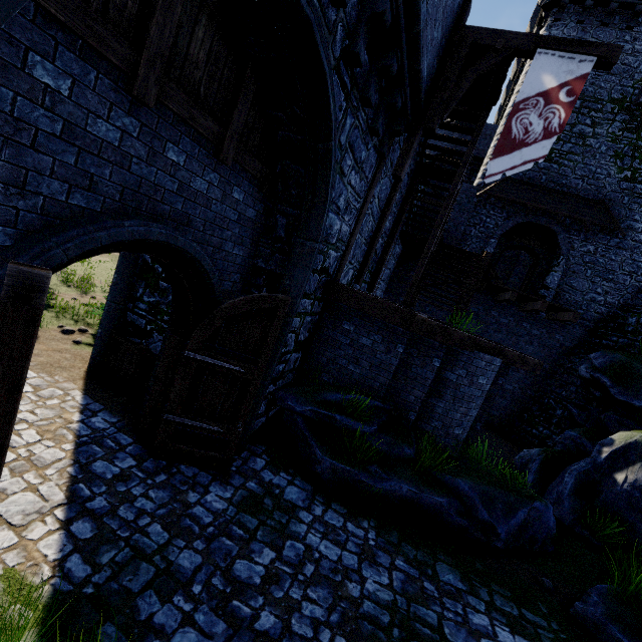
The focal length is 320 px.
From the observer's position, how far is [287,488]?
6.05 meters

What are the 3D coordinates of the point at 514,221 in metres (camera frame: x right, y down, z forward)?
(9.56, -4.94, 15.90)

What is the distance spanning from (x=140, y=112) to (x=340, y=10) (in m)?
2.88

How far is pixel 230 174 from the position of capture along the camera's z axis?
15.9ft

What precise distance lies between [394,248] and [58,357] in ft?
42.1

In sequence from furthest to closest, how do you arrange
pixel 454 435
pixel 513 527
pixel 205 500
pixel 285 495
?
1. pixel 454 435
2. pixel 513 527
3. pixel 285 495
4. pixel 205 500

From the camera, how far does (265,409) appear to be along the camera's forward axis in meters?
7.55

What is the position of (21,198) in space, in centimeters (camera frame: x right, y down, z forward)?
(-255, -105, 273)

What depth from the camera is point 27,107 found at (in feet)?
8.34

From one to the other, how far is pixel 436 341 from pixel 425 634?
542 centimetres

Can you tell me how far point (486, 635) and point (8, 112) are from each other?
7531 mm

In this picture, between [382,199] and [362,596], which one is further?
[382,199]

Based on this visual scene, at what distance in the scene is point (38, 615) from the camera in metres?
2.96

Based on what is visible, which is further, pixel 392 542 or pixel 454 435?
pixel 454 435

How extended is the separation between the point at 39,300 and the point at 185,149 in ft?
9.30

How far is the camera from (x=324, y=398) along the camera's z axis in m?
7.16

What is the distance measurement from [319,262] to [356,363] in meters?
2.88

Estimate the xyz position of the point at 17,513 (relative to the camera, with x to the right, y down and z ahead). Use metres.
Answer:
(-3.78, 2.40, 4.00)

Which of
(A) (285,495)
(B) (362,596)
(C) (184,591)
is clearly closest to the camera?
(C) (184,591)

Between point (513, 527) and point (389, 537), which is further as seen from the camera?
point (513, 527)

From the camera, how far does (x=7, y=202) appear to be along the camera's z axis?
266 centimetres

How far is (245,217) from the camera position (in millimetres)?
5590

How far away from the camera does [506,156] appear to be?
22.6ft
